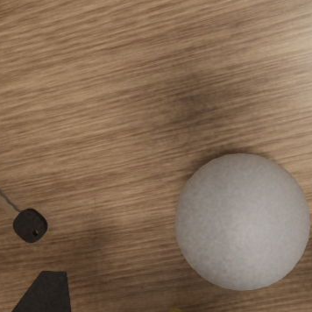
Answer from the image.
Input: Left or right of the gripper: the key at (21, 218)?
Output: left
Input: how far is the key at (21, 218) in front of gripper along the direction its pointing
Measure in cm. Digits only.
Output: 10.1
